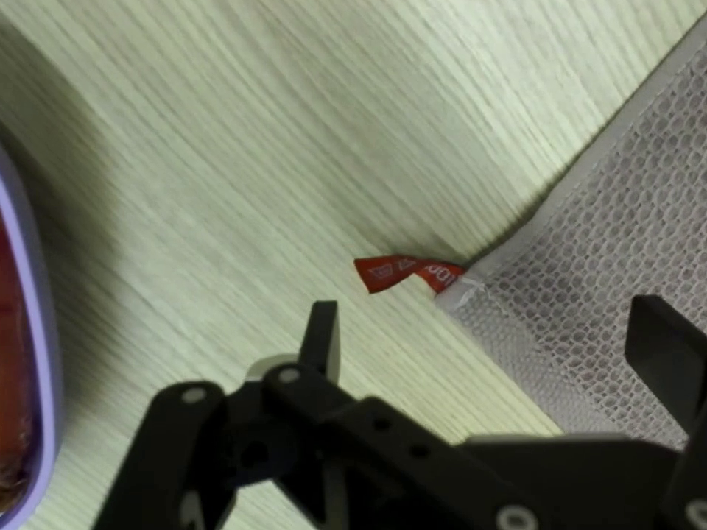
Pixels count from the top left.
depth at the point at column 244, row 438 = 10.8 centimetres.
less depth (the point at column 117, row 263 vs the purple tray at column 40, row 309) = The purple tray at column 40, row 309.
distance from the purple tray at column 40, row 309 to the point at column 458, row 337 = 14.0 centimetres.
measured depth of the red tag at column 386, row 274 = 18.3 centimetres.
